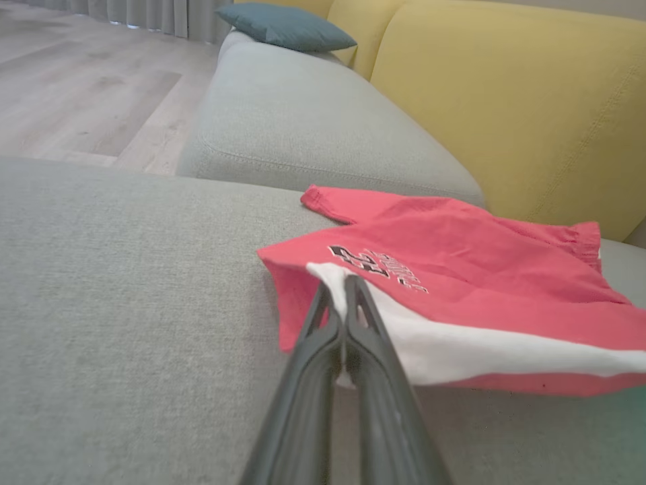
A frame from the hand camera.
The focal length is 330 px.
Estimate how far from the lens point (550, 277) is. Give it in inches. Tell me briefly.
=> 9.6 inches or so.
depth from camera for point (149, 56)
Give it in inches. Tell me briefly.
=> Roughly 87.6 inches.
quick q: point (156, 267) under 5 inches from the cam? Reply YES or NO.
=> NO
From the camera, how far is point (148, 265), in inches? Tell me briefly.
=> Around 8.4 inches.
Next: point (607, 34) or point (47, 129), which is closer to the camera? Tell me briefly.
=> Point (607, 34), it seems.
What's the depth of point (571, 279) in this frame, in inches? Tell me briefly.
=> 9.5 inches, roughly.
